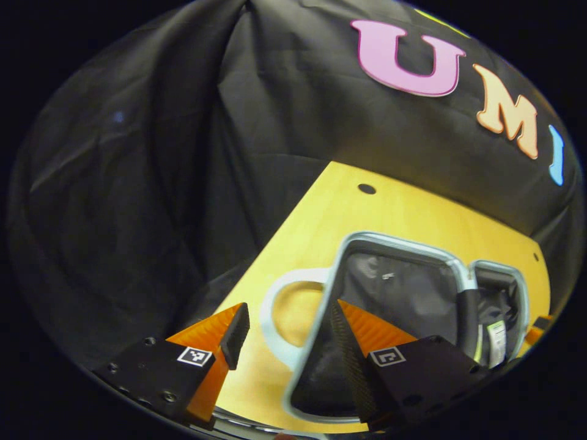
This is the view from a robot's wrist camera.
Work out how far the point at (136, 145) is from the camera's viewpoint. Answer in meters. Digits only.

0.313

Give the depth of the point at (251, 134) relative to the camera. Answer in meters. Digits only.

0.605

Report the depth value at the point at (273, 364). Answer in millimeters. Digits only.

168

